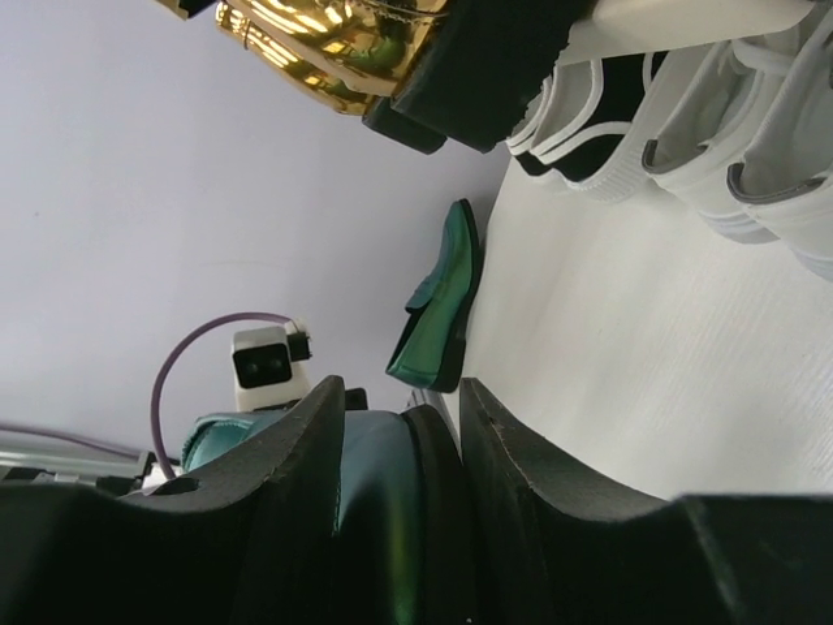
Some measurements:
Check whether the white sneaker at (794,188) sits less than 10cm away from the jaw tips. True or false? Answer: false
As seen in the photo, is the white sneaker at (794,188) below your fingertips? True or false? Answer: false
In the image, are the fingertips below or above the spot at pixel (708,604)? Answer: above
